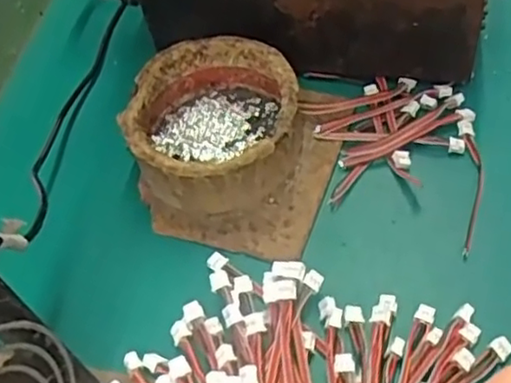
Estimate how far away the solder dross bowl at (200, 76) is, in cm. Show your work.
Edge pixels: (119, 114), (295, 113)
True span ≈ 8.8 cm
Apparent span = √((295 - 119)² + (114 - 113)²) = 176 px
Focal length ≈ 640 px
Depth = focal length · true span / apparent span = 640 · 8.8 / 176 = 32.0 cm
